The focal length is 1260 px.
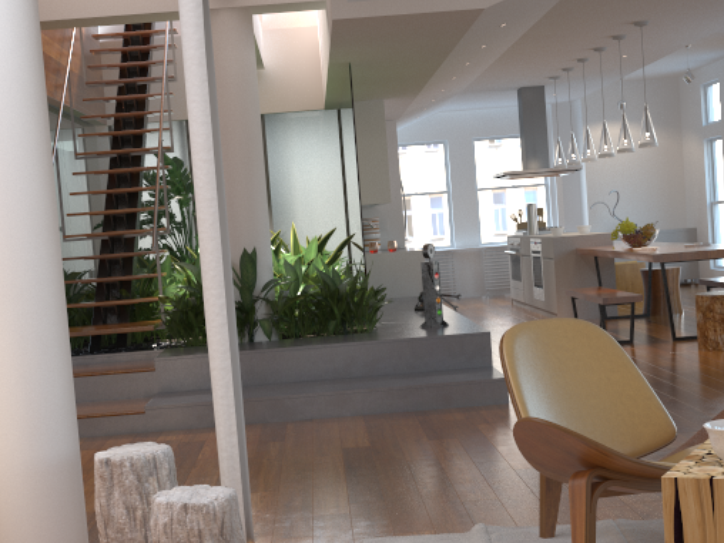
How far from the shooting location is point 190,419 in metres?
7.21

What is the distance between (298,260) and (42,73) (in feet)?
14.4

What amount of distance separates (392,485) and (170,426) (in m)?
2.32

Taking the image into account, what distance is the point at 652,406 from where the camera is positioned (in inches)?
158

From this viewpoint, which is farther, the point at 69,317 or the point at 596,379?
the point at 69,317

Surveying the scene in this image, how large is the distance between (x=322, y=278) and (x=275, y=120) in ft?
14.7

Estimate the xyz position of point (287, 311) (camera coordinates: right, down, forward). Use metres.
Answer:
(-0.51, 0.27, 8.54)

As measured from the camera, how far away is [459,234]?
17301mm

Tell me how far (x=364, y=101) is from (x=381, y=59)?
2946 mm

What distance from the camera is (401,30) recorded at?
7881mm

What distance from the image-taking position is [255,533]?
4565 mm

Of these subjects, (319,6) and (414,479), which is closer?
(414,479)

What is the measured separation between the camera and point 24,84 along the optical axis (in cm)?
423

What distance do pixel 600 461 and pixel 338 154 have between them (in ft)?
31.3

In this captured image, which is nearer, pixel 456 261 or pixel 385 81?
pixel 385 81

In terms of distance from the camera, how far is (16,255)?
13.8 feet

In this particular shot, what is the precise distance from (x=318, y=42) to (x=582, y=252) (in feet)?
10.9

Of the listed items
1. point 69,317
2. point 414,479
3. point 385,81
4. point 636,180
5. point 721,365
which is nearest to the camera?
point 414,479

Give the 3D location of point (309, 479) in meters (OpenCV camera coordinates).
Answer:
(-0.23, 0.91, 5.49)

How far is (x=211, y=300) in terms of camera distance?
440 cm

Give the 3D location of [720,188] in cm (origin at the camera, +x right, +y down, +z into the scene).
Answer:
(444, -102, 1576)

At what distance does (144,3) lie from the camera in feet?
27.3

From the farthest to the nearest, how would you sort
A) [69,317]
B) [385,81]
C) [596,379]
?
[385,81] > [69,317] > [596,379]
